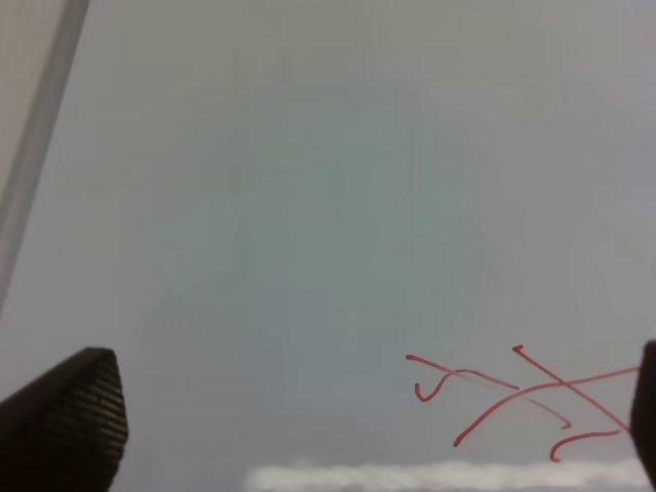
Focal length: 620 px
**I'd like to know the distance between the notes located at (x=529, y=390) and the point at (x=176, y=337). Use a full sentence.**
Measured point to point, the notes located at (x=529, y=390) and the point at (x=176, y=337) are 20.8 centimetres apart.

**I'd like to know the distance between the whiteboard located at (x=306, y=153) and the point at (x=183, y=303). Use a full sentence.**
Measured point to point, the whiteboard located at (x=306, y=153) and the point at (x=183, y=303) are 14.1 centimetres apart.

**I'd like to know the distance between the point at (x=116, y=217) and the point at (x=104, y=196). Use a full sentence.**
Measured point to point, the point at (x=116, y=217) and the point at (x=104, y=196) are 2.0 centimetres apart.

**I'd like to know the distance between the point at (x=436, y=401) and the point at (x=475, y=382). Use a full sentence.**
Measured point to point, the point at (x=436, y=401) and the point at (x=475, y=382) are 2.7 centimetres apart.

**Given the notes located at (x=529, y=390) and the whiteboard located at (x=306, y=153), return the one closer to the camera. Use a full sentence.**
Of the notes located at (x=529, y=390) and the whiteboard located at (x=306, y=153), the shallower in depth is the notes.

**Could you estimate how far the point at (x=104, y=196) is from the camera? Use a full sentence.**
The z-distance from the camera to the point at (x=104, y=196) is 41.5 centimetres.

